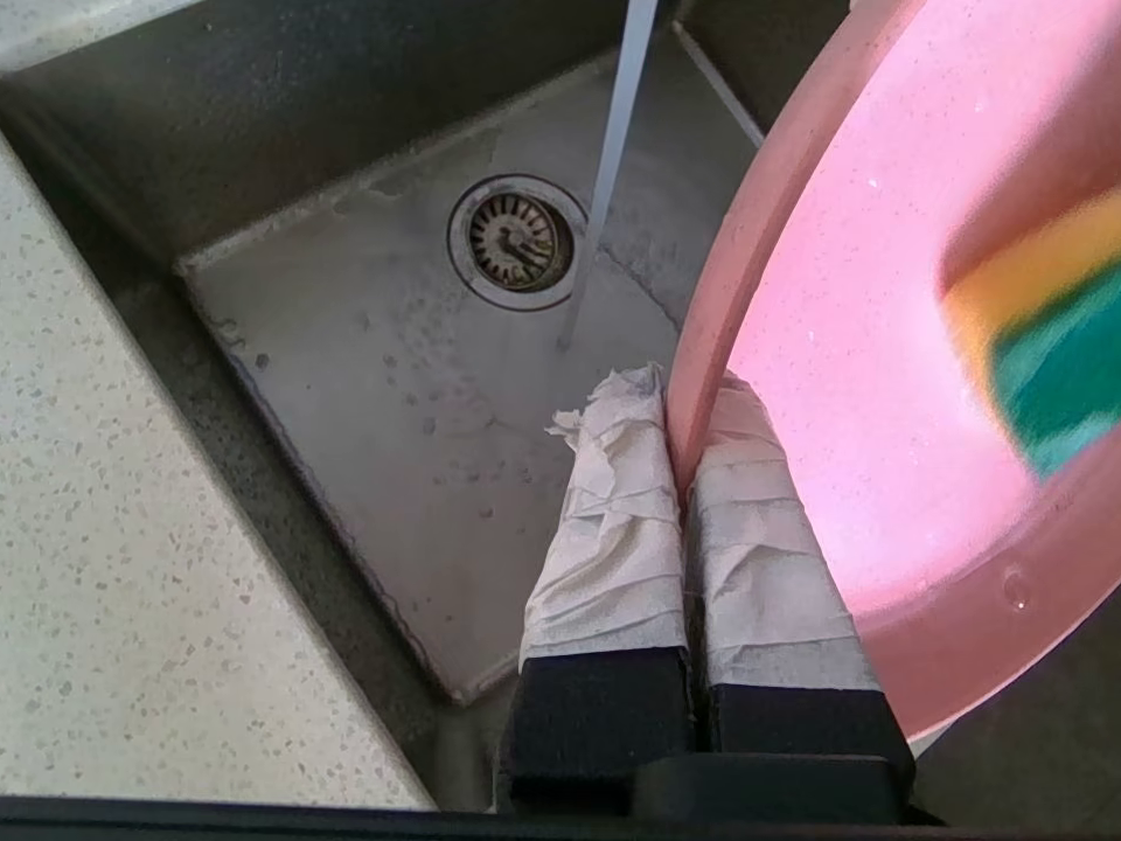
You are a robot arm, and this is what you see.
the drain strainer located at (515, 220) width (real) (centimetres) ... 10
